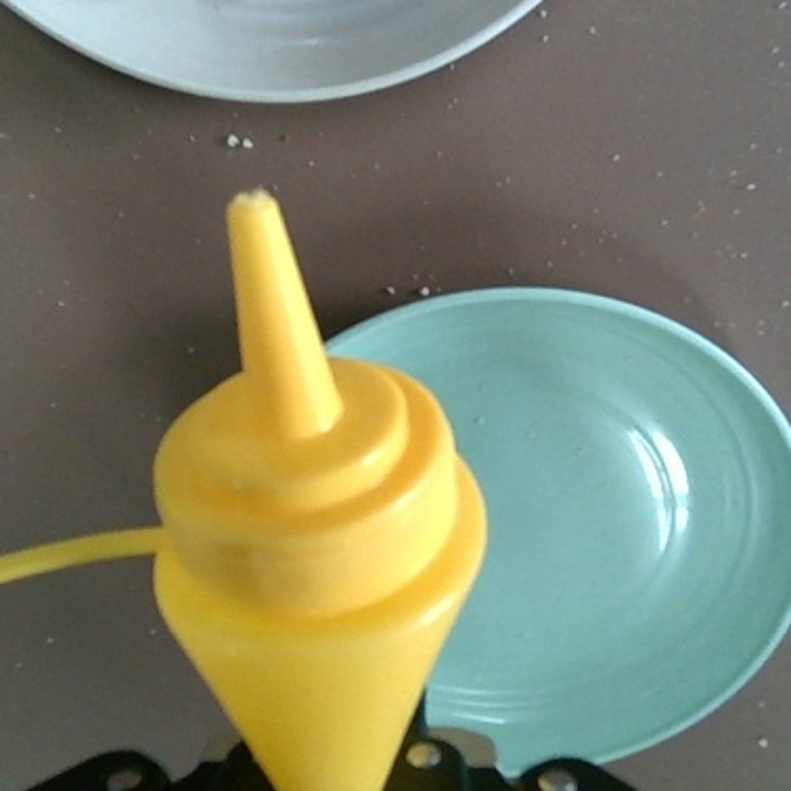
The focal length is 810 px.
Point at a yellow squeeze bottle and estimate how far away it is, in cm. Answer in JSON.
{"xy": [323, 507], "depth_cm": 8.8}
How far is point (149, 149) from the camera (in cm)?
23.2
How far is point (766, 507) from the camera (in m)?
0.262
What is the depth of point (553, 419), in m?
0.263
